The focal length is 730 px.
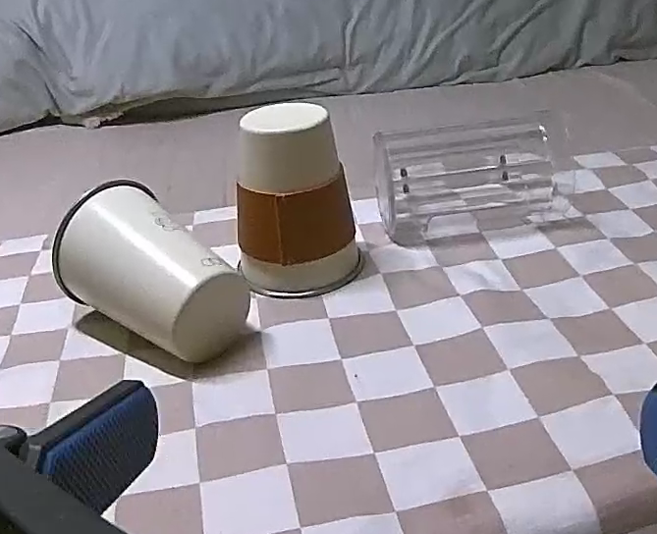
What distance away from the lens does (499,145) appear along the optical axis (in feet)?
1.60

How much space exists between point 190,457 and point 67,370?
0.11 metres

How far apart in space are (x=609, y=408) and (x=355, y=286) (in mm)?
184

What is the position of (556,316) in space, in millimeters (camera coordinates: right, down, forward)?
(130, 30, 408)

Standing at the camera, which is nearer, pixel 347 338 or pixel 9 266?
pixel 347 338

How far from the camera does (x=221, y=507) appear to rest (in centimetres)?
30.8

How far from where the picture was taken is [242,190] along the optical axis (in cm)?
45.2

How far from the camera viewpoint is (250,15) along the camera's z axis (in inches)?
41.90

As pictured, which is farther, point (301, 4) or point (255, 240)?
point (301, 4)

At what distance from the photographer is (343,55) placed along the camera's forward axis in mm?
1090

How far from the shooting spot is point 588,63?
3.771 ft

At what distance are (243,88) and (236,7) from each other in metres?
0.13

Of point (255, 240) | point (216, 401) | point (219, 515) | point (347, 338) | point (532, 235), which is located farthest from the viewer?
point (532, 235)

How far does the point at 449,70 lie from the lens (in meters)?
1.12

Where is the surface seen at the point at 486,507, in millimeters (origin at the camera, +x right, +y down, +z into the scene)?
(64, 102, 292)

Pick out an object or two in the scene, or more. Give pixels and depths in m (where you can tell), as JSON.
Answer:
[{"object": "checkered cloth", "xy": [401, 384], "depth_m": 0.374}, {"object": "brown sleeve", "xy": [294, 197], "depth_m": 0.436}, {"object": "clear tumbler", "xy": [464, 174]}, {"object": "white paper cup", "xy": [150, 272], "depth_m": 0.391}]

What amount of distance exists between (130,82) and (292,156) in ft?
2.26

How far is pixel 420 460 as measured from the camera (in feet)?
1.06
